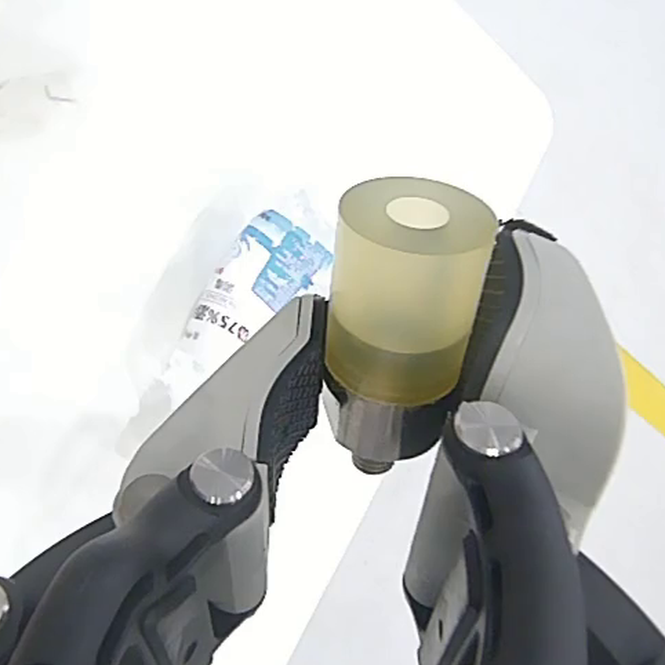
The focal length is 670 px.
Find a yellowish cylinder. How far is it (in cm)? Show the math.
Location: (415, 242)
Endpoints: (381, 400), (425, 180)
Apparent span = √((425 - 381)² + (400 - 180)²) = 224 px
Actual span ≈ 3.6 cm
Distance = focal length × actual span / apparent span = 670 × 3.6 / 224 = 10.8 cm
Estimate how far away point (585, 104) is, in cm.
146.8
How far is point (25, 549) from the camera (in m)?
0.35
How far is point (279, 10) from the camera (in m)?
0.43
